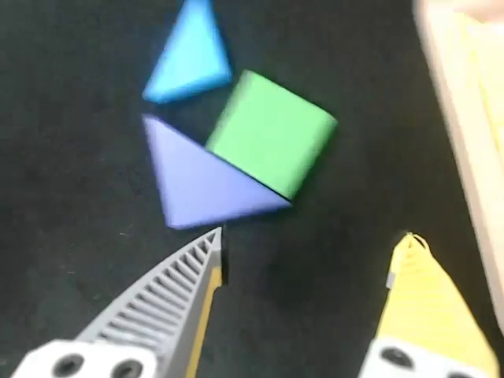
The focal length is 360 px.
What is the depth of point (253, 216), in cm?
14.4
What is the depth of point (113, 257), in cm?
15.3
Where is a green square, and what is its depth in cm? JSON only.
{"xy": [270, 133], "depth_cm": 13.5}
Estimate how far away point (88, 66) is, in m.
0.164
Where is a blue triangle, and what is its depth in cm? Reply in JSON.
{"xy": [203, 190], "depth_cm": 13.8}
